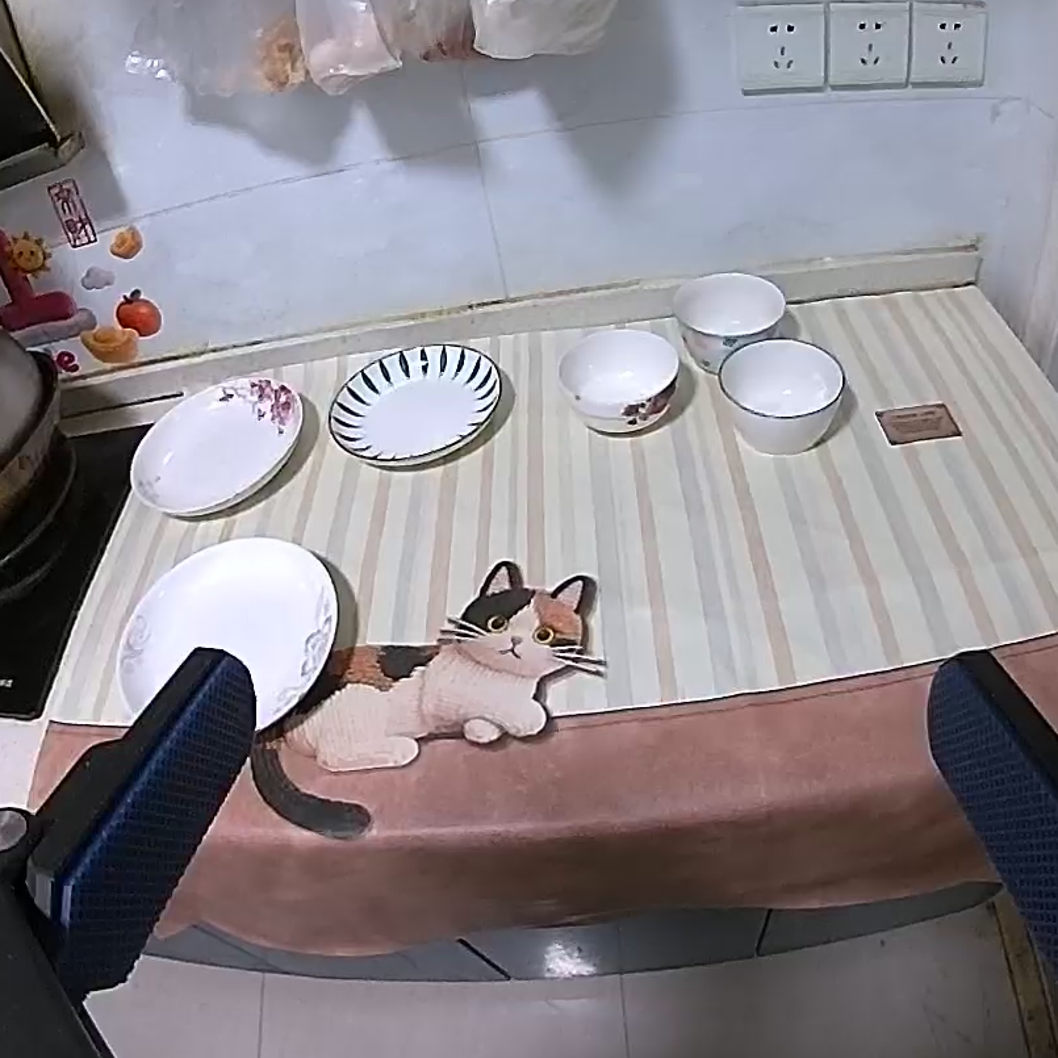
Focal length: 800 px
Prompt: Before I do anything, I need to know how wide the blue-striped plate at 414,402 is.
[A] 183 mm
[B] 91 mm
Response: A

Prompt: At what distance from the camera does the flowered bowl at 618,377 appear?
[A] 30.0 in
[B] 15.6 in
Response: A

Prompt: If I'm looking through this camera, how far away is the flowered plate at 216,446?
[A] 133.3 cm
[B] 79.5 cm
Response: B

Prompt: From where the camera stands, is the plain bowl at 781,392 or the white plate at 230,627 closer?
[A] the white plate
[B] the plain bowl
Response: A

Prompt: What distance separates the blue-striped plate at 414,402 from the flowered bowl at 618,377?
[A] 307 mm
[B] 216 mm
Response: B

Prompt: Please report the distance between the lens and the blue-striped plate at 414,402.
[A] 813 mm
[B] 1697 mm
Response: A

